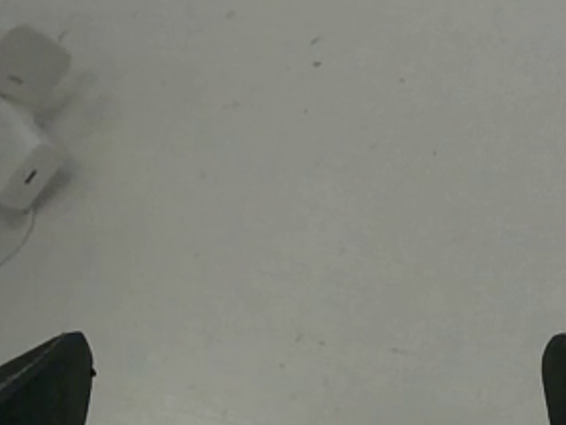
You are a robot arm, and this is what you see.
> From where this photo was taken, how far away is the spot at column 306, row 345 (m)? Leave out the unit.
0.471
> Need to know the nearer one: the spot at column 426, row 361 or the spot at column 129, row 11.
spot at column 426, row 361
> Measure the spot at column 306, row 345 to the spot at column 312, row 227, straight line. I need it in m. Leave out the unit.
0.086
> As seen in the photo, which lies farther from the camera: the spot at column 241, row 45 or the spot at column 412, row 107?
spot at column 241, row 45
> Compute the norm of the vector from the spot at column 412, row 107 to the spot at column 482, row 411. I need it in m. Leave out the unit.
0.229
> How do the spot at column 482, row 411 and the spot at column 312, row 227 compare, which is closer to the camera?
spot at column 482, row 411
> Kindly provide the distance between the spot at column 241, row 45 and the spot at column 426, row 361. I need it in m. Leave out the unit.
0.321
